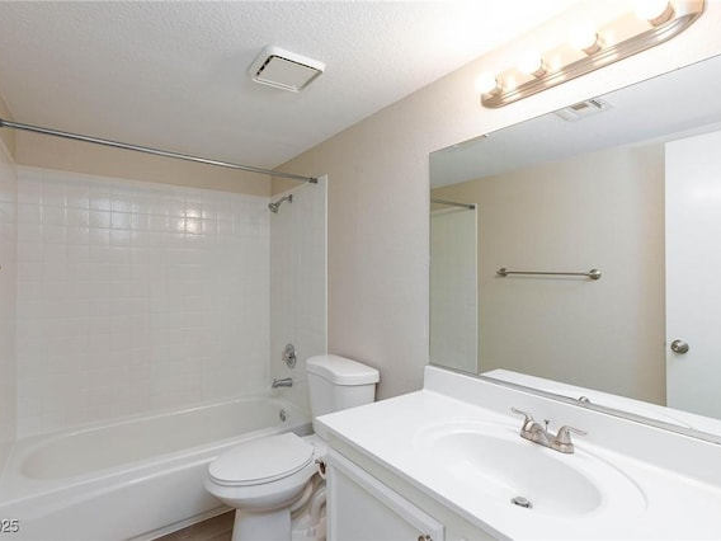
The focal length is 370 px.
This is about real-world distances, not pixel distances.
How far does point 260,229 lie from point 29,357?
1.65 meters

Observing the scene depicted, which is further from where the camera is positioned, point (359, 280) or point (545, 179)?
point (359, 280)

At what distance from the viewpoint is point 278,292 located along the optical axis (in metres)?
2.89

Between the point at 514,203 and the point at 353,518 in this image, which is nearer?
the point at 353,518

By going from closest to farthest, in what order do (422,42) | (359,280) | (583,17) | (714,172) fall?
(714,172) < (583,17) < (422,42) < (359,280)

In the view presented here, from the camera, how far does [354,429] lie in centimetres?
116

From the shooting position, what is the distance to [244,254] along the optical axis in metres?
2.91

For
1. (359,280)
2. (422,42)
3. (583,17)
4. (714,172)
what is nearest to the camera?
(714,172)

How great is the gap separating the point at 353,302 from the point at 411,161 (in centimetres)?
81

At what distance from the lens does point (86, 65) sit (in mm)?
1425

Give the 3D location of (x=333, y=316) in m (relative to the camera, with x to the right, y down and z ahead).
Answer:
(-0.16, 0.28, 2.21)

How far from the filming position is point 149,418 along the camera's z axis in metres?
2.41

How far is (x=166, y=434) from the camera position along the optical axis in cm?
246

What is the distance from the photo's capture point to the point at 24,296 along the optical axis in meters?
2.11

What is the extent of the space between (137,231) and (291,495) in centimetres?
193

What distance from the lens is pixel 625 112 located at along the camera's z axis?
1067mm

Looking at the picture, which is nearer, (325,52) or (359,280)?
(325,52)

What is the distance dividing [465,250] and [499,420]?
65cm

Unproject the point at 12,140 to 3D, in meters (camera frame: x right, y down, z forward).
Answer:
(-1.90, -0.71, 1.98)

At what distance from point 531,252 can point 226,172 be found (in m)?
2.31

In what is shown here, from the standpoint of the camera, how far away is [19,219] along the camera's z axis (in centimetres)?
210

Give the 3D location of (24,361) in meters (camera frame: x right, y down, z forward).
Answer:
(-1.95, 0.53, 2.11)

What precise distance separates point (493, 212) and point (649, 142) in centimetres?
51
